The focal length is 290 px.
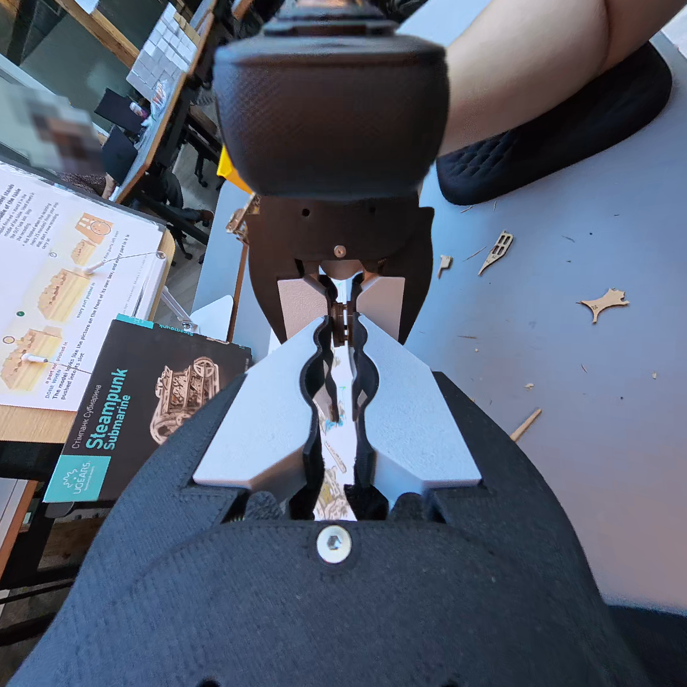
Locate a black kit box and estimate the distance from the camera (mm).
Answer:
(149, 390), 336 mm

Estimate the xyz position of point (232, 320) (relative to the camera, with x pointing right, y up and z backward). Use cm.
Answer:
(-20.3, 4.2, -52.7)

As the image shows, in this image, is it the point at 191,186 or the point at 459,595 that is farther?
the point at 191,186

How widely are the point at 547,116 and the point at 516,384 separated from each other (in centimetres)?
25.6

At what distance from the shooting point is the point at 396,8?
163.8 centimetres

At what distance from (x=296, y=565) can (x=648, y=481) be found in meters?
0.232

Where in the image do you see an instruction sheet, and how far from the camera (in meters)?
(55, 297), 0.358 meters

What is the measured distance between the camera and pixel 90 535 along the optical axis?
205.2 cm

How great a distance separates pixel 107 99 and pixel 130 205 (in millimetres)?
1704

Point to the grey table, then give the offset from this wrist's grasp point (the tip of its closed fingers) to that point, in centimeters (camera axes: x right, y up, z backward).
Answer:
[557,371], offset (16.1, -3.6, -6.4)

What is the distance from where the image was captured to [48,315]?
1.144ft

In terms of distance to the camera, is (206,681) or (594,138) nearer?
(206,681)

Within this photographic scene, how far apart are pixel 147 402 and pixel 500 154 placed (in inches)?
18.20

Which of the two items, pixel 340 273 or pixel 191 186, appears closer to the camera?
pixel 340 273

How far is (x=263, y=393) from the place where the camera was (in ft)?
0.287

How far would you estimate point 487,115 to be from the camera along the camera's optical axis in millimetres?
238

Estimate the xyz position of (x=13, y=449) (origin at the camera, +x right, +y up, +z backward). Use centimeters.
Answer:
(-93.7, -30.3, -82.0)

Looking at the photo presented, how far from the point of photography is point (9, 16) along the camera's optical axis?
3571mm

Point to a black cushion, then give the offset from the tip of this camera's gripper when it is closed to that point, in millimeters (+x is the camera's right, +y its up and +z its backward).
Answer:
[557,130], offset (194, 178, -107)

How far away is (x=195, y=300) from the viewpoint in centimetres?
64.4

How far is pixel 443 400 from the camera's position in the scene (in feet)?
0.277
